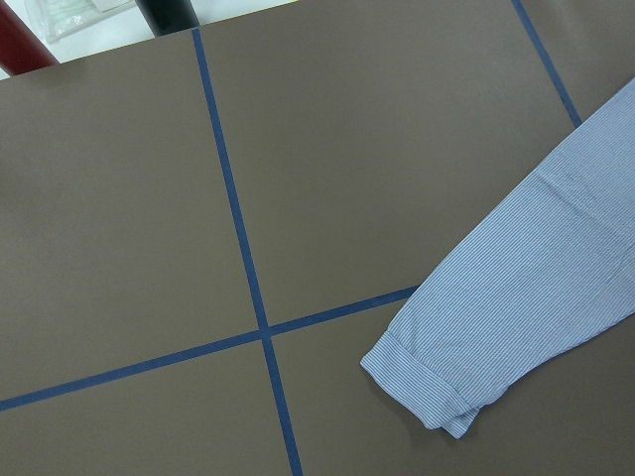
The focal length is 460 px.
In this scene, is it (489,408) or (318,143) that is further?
(318,143)

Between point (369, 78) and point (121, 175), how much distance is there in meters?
0.32

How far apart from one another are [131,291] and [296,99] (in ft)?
0.95

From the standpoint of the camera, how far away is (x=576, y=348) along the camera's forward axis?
1.498ft

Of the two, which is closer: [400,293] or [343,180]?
[400,293]

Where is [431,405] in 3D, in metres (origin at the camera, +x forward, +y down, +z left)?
(0.434, 0.154, -0.106)

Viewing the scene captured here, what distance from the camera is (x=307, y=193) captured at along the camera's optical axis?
1.699 ft

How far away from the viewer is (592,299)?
0.47 m

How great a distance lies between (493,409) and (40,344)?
1.532ft

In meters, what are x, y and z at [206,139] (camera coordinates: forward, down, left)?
(0.545, -0.120, 0.131)

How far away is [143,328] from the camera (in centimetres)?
48.4

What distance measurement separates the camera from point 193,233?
1.677ft

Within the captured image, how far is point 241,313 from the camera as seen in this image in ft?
1.58

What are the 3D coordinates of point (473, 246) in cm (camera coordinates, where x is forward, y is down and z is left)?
(49.0, 0.6, -16.5)

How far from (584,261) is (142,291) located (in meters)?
0.47

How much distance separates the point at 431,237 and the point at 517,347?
0.14 meters

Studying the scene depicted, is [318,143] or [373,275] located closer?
[373,275]

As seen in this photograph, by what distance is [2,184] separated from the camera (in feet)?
1.78

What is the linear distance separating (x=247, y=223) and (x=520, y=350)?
311 mm

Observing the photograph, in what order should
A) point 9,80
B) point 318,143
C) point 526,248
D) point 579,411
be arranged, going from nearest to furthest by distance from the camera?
point 579,411 < point 526,248 < point 318,143 < point 9,80

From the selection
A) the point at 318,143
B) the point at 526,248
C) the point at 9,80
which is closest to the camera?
the point at 526,248

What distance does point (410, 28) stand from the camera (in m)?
0.57

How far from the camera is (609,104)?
1.725ft
